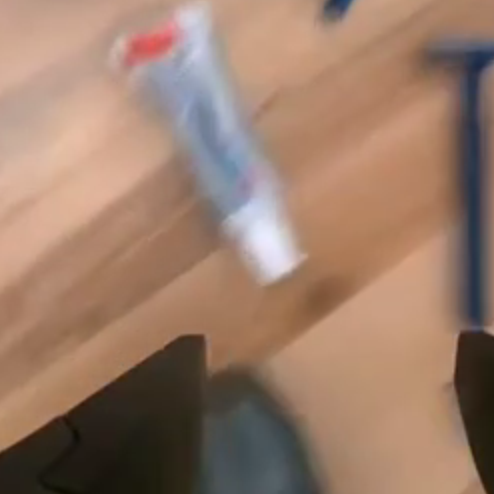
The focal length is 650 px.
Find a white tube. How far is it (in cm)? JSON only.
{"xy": [207, 131], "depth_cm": 22.1}
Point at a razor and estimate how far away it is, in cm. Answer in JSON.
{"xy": [469, 171], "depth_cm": 25.5}
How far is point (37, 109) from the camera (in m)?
0.227
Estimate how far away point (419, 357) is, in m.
0.251
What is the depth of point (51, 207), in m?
0.226
